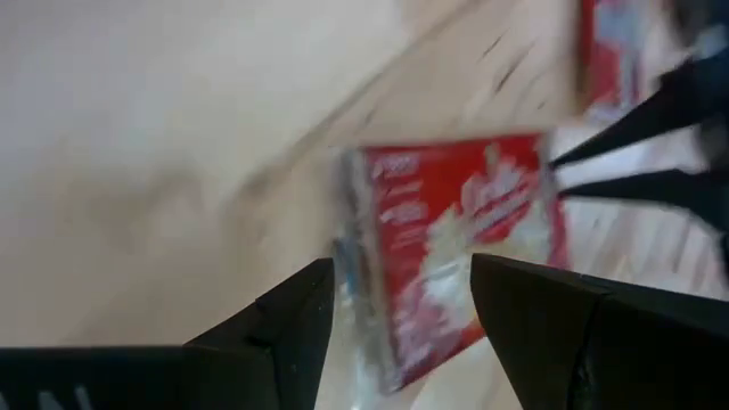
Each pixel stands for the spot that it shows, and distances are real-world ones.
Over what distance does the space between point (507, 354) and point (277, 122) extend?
0.113 metres

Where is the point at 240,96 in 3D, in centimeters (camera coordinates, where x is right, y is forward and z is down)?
(-4.7, 13.7, -4.2)

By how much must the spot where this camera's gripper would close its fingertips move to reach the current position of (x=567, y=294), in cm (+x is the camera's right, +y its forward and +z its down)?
(2.6, -4.3, -0.3)

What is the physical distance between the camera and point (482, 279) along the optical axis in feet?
0.318

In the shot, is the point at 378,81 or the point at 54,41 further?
the point at 378,81

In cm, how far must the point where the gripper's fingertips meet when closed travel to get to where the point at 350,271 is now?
5.6

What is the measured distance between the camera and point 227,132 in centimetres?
13.3

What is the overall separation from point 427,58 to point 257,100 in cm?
10.4

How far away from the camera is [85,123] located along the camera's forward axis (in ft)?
0.354

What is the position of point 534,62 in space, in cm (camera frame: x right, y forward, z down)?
(12.2, 26.8, -10.8)

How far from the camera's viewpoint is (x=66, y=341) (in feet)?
0.338

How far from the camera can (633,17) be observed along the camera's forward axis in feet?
1.146

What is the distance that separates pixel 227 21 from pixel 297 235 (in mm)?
84

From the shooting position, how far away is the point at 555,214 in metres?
0.243

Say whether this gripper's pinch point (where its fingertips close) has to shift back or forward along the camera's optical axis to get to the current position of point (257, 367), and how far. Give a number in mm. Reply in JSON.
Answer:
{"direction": "back", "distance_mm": 55}

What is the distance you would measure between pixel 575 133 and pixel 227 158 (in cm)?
28.3

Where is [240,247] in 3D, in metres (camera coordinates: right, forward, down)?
(-0.046, 0.134, 0.014)

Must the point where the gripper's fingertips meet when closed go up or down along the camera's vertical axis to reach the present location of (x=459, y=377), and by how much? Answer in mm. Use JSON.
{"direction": "down", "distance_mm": 74}

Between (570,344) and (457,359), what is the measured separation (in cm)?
15.4

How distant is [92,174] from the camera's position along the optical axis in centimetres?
10.8

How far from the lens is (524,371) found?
2.97 inches

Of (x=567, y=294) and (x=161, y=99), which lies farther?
(x=161, y=99)

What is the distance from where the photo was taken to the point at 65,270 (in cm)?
10.4

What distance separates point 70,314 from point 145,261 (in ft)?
0.076

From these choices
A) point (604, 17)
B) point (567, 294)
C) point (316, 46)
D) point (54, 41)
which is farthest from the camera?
point (604, 17)

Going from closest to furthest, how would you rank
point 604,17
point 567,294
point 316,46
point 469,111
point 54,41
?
1. point 567,294
2. point 54,41
3. point 316,46
4. point 469,111
5. point 604,17
